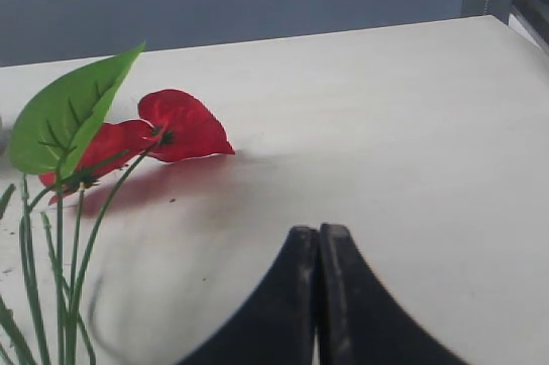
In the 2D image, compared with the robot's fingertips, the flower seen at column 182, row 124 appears higher.
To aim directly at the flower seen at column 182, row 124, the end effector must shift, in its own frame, down.
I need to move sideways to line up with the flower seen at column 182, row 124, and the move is 10.9 centimetres to the left.
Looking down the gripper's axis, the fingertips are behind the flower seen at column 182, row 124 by 27.8 centimetres.
